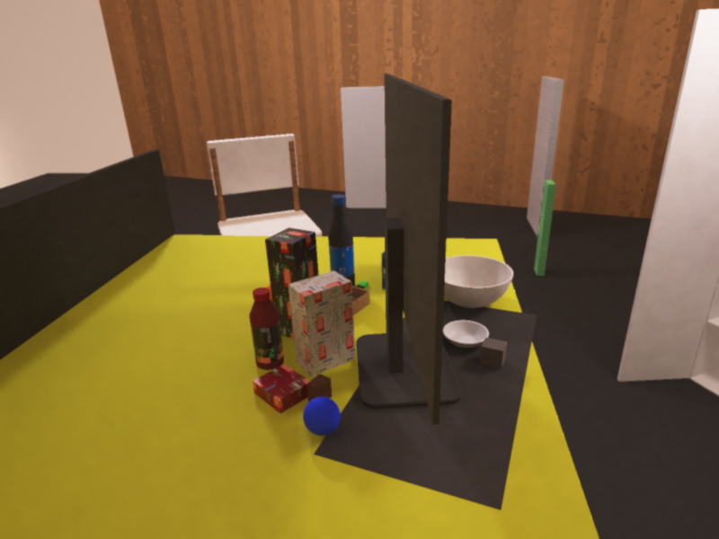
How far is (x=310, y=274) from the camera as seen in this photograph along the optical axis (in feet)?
3.230

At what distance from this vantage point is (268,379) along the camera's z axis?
0.841 metres

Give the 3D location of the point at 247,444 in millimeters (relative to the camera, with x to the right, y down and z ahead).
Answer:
(-169, 263, 741)

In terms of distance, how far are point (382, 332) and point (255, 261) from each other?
52.9 cm

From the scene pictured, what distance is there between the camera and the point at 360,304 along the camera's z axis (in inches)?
43.58

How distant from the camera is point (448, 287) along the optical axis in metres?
1.055

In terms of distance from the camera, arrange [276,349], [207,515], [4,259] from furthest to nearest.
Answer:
[4,259] → [276,349] → [207,515]

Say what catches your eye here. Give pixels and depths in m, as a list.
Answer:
- block (492, 352): 0.886 m
- box (281, 388): 0.817 m
- bowl (466, 333): 0.996 m

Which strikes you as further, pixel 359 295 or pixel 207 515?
pixel 359 295

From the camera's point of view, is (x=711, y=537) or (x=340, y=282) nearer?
(x=340, y=282)

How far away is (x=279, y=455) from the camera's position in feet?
2.360

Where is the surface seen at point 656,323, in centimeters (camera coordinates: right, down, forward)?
(109.7, 20.1, 181.8)

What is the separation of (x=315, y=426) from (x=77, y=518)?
0.324 metres

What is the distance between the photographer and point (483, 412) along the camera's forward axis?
0.786m

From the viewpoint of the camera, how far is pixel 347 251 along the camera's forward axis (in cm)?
116.4

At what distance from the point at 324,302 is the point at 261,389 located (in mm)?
179

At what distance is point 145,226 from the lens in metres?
1.466

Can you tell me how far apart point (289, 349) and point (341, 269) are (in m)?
0.273
